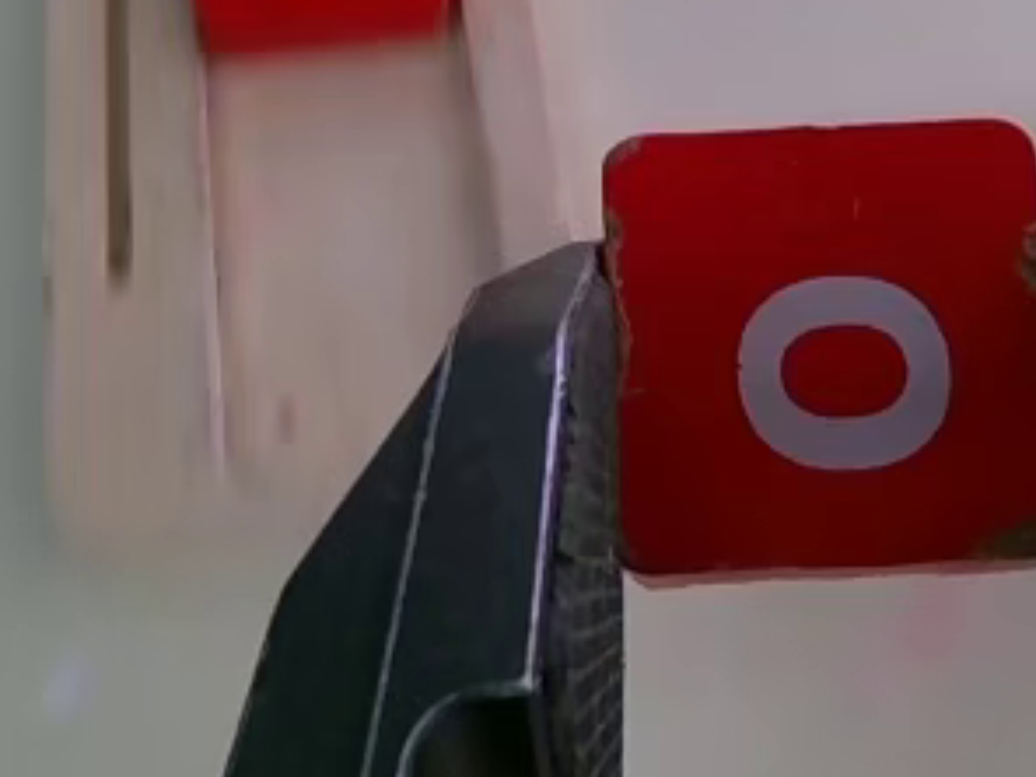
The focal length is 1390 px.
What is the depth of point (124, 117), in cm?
16.6
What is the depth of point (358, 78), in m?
0.17
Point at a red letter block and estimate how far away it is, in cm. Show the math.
Location: (841, 369)
Opposite edges: (829, 131), (852, 568)
Size in the image = √((852 - 829)² + (568 - 131)²) = 438 px
Real size ≈ 3.1 cm
Distance = focal length × real size / size in the image = 1390 × 3.1 / 438 = 9.8 cm
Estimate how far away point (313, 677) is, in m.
0.06
